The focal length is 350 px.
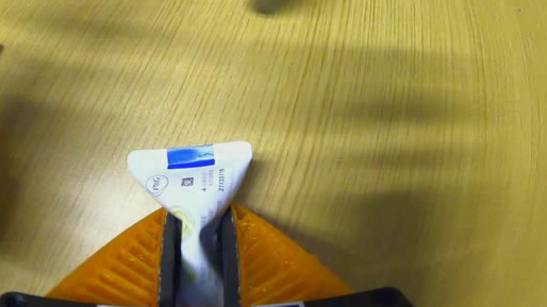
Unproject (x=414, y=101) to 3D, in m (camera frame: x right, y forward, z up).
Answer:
(0.084, 0.188, 0.030)

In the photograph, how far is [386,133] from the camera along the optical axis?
18.0cm

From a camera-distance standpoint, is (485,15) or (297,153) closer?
(297,153)

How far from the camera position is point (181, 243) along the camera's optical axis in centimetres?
12.5

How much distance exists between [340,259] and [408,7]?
0.610ft

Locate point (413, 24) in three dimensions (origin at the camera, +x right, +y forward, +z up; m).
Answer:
(0.100, 0.204, 0.090)

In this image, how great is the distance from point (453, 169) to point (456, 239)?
0.046 meters

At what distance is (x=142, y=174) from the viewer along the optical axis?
0.449 ft

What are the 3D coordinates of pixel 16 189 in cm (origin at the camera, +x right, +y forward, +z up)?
(-12.8, 14.0, -3.0)

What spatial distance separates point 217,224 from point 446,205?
127 millimetres

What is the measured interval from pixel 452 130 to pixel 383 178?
60 millimetres

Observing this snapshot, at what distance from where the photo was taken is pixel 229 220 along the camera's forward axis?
135 millimetres

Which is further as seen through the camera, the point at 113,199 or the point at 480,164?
the point at 480,164

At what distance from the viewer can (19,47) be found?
0.510 ft

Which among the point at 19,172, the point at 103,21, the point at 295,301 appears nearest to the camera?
the point at 295,301

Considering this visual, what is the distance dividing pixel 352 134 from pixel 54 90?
0.163 m

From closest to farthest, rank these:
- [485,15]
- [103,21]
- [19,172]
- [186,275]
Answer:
[186,275]
[19,172]
[103,21]
[485,15]

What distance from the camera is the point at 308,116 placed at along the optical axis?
175 millimetres

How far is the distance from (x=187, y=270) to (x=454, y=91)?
18.7cm

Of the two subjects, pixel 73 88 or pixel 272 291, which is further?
pixel 73 88

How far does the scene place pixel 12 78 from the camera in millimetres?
151

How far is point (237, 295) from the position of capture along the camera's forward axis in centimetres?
9.5

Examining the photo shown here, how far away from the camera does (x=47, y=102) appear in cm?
15.3
